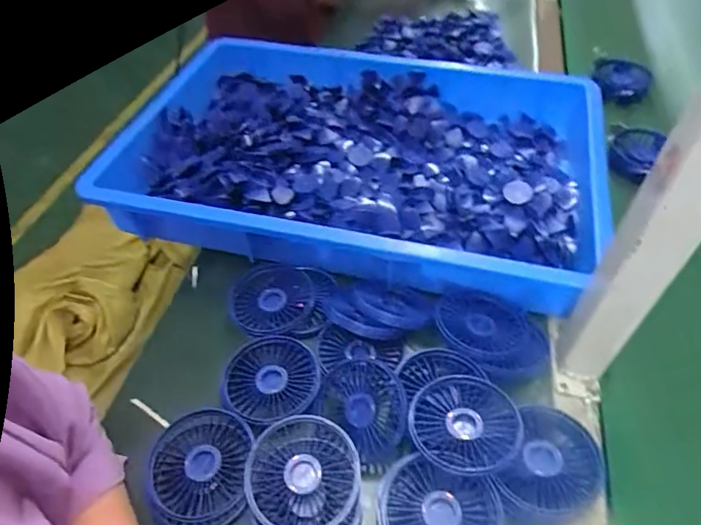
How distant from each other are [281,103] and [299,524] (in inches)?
20.21

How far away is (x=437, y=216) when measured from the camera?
1.882 ft

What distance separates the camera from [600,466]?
392mm

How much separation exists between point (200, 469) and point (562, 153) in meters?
0.556

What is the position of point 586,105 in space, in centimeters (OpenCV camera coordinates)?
(29.0, -19.4, 62.3)

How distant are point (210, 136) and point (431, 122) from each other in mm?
293

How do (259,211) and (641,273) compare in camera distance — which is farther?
(259,211)

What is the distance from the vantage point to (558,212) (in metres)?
0.556

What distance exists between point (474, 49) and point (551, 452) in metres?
0.640

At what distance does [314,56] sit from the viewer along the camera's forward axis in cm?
67.5

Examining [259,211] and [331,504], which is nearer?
[331,504]

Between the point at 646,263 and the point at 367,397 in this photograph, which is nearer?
the point at 646,263

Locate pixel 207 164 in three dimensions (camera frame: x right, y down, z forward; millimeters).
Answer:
(-171, -117, 603)

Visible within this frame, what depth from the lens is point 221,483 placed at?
40.9cm

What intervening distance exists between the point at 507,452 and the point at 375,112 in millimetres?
471

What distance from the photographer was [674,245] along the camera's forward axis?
34.2cm

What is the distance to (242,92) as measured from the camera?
2.266 feet

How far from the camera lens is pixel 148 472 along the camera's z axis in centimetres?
41.6

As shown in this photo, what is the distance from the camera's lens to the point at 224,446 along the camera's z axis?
42.7 cm

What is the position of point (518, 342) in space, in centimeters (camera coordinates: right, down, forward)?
(16.2, 7.7, 48.8)

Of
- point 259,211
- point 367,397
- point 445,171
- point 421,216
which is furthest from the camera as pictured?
point 445,171

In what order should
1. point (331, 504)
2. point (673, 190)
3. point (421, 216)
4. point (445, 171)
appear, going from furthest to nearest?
point (445, 171), point (421, 216), point (331, 504), point (673, 190)

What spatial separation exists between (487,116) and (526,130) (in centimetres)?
6.1
